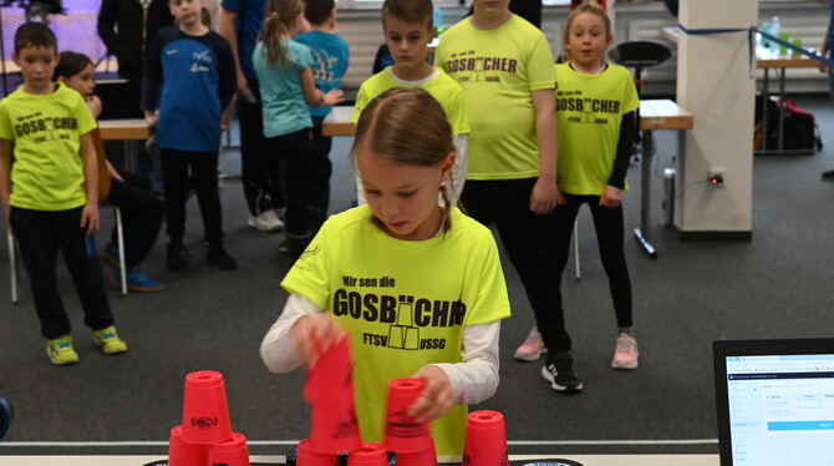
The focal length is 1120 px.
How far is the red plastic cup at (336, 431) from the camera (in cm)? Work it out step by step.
Edges: (340, 405), (340, 454)
Physical span ≈ 5.8 cm
Span in pixels = 454 - 405 = 49 px
Depth = focal length · physical span / span in pixels = 1120 · 5.8 / 49 = 132.6 cm
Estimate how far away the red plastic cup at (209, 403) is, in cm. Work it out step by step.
Edges: (206, 370), (206, 445)
Physical span ≈ 9.6 cm
Span in pixels = 445 - 370 = 75 px
Depth = focal length · physical span / span in pixels = 1120 · 9.6 / 75 = 143.4 cm
